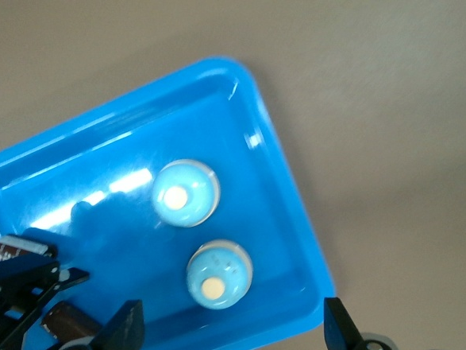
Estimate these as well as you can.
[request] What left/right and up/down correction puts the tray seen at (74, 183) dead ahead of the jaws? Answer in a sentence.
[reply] In its own frame, the gripper should go toward the tray by 17.2 centimetres to the left and 5.1 centimetres up.
